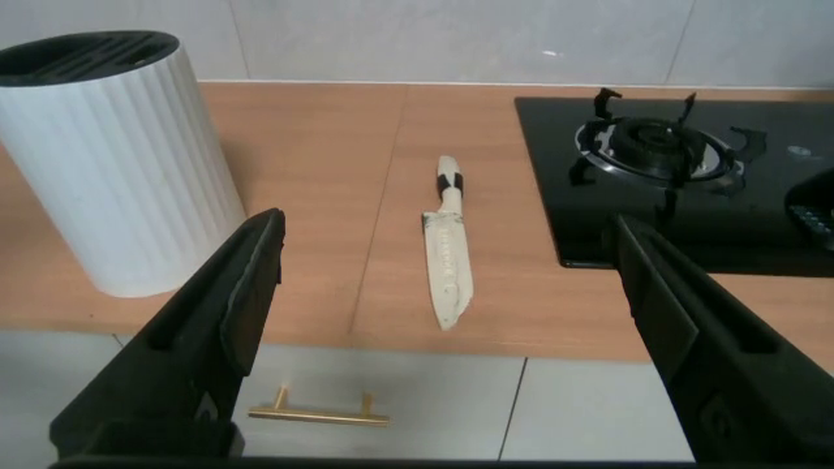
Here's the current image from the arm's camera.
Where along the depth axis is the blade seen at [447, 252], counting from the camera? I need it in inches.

16.5 in

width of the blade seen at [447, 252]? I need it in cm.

4.0 cm

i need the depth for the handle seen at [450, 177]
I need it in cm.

50.2 cm

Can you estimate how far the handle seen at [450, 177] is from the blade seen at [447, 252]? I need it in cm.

11.9 cm

